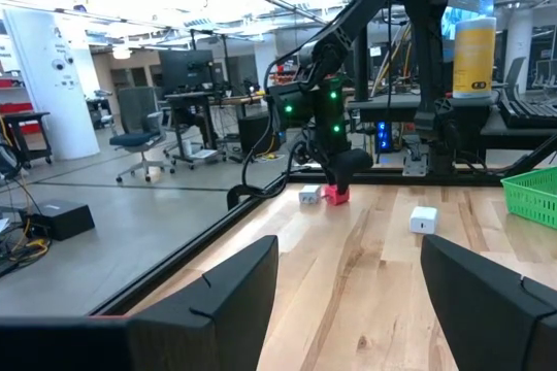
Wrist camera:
Operator: Distance between end-effector fingertips and the white cube near (425, 214)? [cm]
Robot: approx. 44 centimetres
